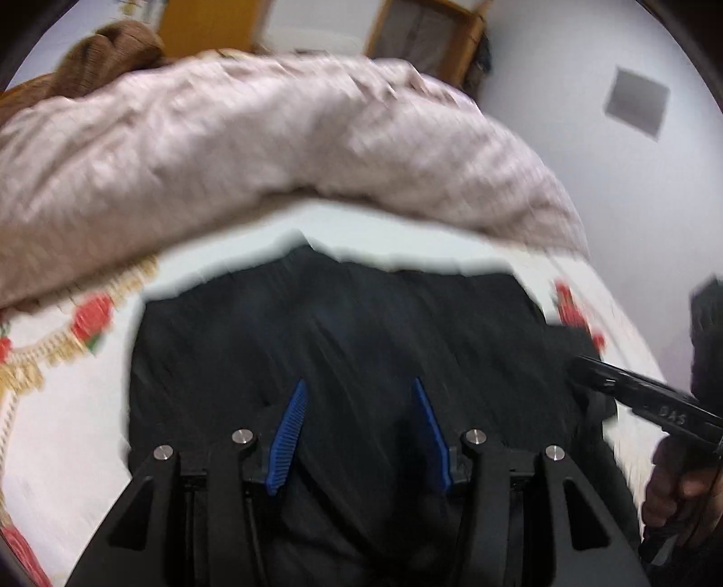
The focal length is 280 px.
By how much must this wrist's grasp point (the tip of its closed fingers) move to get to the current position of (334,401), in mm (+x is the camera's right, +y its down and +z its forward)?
(-11, 11, 3)

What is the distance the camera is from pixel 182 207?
0.266m

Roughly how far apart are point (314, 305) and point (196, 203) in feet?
0.771

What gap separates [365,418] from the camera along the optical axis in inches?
5.10

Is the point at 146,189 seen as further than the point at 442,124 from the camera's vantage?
No

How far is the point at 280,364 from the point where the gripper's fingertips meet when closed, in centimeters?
4.2

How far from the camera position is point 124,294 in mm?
228

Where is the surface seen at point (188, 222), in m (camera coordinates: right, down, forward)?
(-0.214, -0.110, 0.292)

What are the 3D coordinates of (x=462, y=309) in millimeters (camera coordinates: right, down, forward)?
(82, 0, 206)

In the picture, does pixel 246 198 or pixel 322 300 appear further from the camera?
pixel 246 198

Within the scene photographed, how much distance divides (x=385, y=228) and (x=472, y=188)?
0.197 metres

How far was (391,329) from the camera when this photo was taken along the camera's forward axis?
17.4cm

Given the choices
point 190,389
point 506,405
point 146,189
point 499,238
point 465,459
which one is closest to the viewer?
point 465,459

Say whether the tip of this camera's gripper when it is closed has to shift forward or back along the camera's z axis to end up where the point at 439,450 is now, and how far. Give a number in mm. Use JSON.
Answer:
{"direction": "back", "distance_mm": 60}

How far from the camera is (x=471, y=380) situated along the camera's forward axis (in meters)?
0.162

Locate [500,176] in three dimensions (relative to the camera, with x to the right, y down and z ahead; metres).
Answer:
(0.286, -0.266, 0.454)

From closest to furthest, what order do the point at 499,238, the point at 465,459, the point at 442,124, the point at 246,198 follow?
the point at 465,459
the point at 246,198
the point at 442,124
the point at 499,238

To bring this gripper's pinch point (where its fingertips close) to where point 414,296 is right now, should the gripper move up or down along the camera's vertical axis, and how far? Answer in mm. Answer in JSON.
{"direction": "up", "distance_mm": 45}

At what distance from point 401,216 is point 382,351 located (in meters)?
0.397

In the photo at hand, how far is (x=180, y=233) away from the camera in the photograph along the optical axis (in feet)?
0.969

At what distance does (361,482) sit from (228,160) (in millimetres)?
346

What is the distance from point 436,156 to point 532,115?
1673 millimetres

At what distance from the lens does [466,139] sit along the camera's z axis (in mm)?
419

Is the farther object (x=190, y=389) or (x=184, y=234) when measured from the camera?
(x=184, y=234)

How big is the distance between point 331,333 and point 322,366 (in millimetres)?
23

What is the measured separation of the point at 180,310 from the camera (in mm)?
162

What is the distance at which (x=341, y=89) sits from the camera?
1.120 ft
